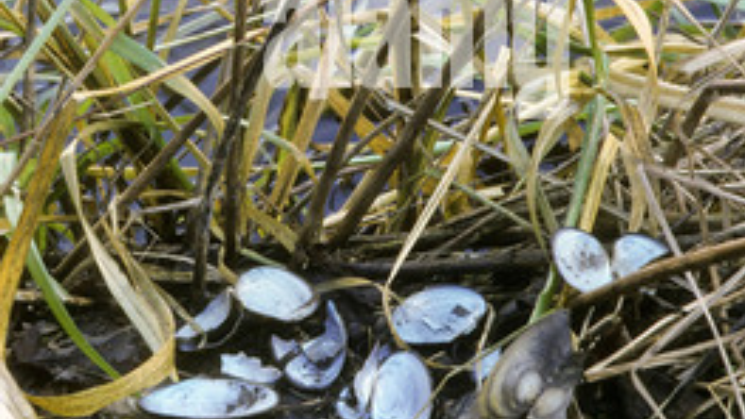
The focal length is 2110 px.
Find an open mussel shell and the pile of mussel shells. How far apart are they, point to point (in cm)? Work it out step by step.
Open mussel shell: pixel (208, 400), depth ≈ 115.2 cm
Pile of mussel shells: pixel (389, 366), depth ≈ 116.1 cm
Offset across the image ≈ 10.0 cm
Depth offset = 116.1 - 115.2 = 0.9 cm
Straight-line distance = √(offset across the image² + depth offset²) = √(10.0² + 0.9²) = 10.0 cm
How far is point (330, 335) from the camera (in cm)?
121.1
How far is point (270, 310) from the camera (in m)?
1.198
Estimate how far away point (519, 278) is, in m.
1.243
